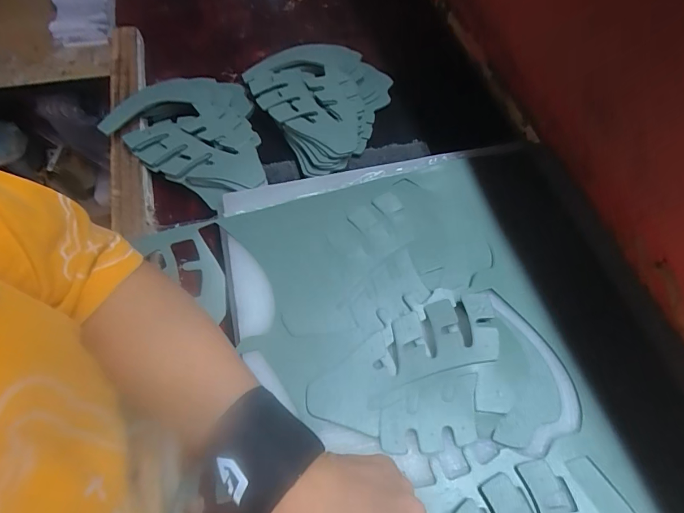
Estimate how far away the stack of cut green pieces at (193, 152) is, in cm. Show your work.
Edge pixels: (101, 131), (256, 132)
Physical size ≈ 17.5 cm
Apparent size = √((256 - 101)² + (132 - 131)²) = 155 px
Focal length ≈ 410 px
Distance = focal length · physical size / apparent size = 410 · 17.5 / 155 = 46.3 cm
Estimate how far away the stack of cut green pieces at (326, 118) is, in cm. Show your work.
Edge pixels: (270, 56), (344, 169)
Physical size ≈ 15.9 cm
Apparent size = √((344 - 270)² + (169 - 56)²) = 135 px
Distance = focal length · physical size / apparent size = 410 · 15.9 / 135 = 48.3 cm
